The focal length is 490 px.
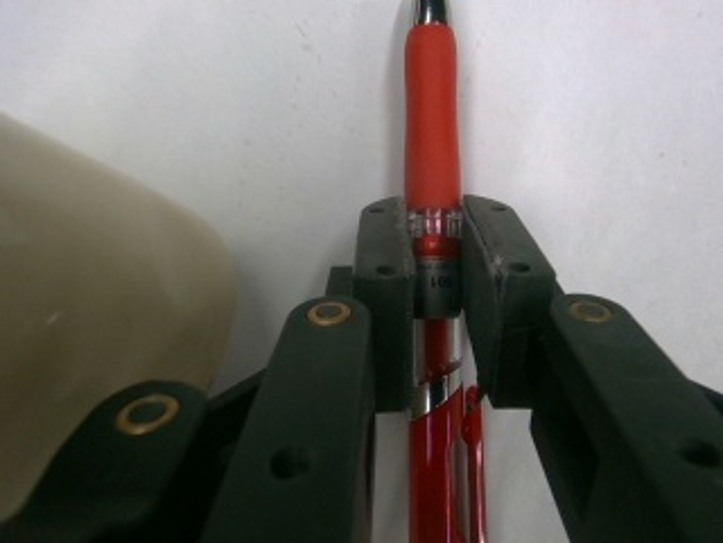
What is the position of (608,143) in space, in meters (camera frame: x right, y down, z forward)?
(0.057, -0.030, 0.108)

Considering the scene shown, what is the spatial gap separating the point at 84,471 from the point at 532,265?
0.06 m

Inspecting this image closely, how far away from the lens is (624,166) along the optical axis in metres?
0.11

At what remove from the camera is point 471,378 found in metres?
0.10

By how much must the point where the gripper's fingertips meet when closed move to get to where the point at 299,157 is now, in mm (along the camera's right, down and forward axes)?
(-29, -22, 8)

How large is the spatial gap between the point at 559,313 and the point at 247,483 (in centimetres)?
4.7

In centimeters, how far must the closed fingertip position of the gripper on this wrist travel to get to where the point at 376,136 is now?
3.0

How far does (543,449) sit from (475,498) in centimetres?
2.6

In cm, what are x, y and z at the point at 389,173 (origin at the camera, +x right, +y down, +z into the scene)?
(0.7, -2.3, 11.3)

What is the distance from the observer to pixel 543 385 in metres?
0.07

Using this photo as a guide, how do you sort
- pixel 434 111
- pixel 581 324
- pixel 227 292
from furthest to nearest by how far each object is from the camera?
pixel 227 292 → pixel 434 111 → pixel 581 324

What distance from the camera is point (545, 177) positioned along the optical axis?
0.11 meters

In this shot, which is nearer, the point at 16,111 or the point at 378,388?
the point at 378,388

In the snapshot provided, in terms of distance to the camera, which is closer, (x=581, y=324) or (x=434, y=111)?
(x=581, y=324)

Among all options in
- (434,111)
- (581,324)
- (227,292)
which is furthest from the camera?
(227,292)

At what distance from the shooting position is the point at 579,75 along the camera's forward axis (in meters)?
0.11

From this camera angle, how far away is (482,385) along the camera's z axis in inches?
3.19

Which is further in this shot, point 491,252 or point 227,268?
point 227,268

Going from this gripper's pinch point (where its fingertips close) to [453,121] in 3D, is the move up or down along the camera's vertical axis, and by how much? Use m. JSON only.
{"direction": "up", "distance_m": 0.024}

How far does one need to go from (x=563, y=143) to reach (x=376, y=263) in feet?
0.20

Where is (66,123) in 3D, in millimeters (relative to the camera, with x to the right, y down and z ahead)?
(-69, -35, 121)

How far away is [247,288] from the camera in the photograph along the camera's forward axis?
0.375 ft

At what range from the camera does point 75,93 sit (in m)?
0.12

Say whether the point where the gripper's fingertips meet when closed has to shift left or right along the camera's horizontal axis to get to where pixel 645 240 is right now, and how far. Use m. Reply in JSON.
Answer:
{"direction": "right", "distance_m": 0.050}

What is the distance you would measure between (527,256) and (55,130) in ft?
0.37

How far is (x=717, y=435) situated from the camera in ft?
0.15
